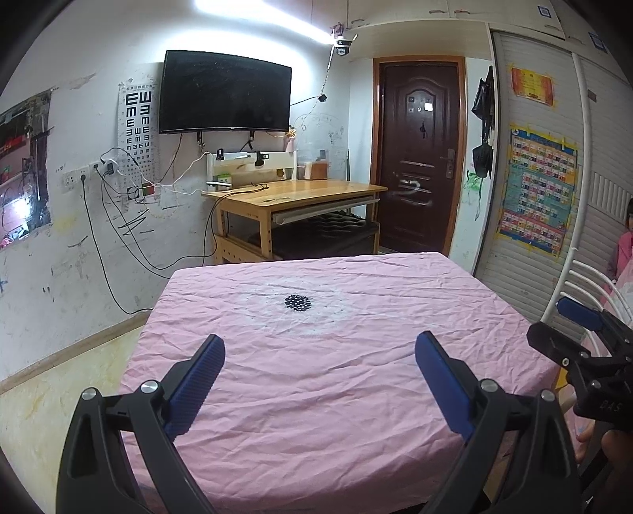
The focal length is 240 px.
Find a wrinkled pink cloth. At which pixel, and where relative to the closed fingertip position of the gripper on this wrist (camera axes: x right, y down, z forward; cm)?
(316, 375), offset (0.0, 7.0, 9.4)

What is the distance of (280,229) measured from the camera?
58.19 inches

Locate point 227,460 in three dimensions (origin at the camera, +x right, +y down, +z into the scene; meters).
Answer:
(-0.068, 0.145, 0.133)

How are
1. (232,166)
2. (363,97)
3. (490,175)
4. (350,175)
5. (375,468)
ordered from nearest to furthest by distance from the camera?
(375,468), (490,175), (232,166), (363,97), (350,175)

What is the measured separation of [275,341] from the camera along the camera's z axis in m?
0.267

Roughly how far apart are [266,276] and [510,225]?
4.668 feet

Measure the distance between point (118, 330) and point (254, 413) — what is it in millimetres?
1550

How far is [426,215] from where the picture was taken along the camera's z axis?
201.5cm

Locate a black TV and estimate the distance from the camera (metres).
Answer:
(225,97), 1.138 metres

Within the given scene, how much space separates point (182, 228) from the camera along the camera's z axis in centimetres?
130.8

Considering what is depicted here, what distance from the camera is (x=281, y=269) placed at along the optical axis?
429 mm

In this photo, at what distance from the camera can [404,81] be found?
5.326ft

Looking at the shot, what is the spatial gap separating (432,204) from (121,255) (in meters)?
2.364

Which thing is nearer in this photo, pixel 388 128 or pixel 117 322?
pixel 117 322

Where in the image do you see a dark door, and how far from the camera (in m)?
[419,154], 1.862 m

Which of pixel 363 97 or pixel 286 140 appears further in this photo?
pixel 363 97

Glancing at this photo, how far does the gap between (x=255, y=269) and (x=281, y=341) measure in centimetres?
19.5

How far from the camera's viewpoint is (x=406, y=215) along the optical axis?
215.8 centimetres

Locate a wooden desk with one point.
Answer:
(294, 194)

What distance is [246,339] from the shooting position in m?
0.265

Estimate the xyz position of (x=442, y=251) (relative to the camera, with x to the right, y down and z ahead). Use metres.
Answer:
(1.136, -0.160, 2.007)
